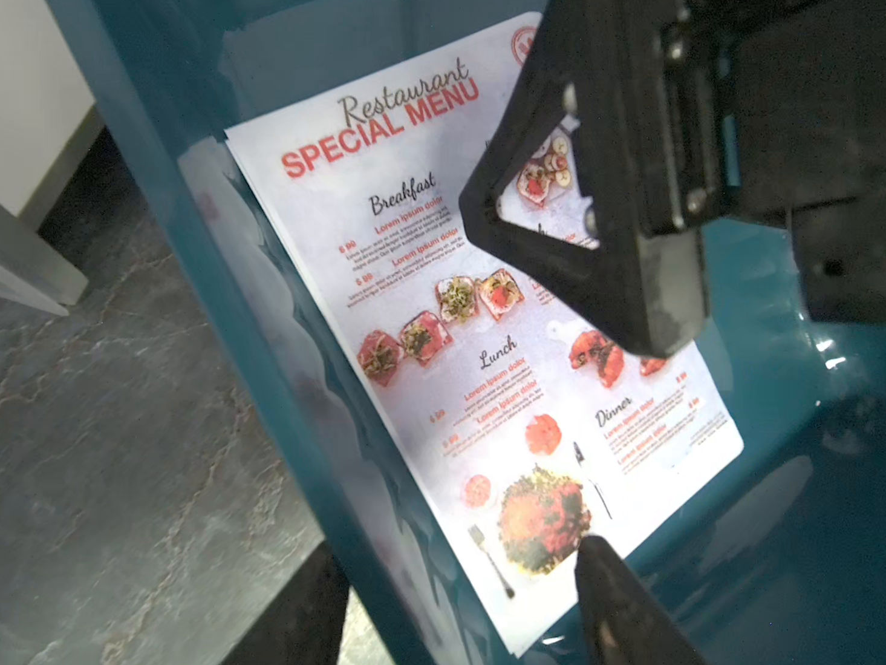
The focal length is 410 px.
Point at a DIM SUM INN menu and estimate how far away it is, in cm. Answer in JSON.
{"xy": [560, 438], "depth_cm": 17.0}
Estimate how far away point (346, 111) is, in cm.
15.4
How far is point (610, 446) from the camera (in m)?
0.175
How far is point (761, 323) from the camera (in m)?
0.198
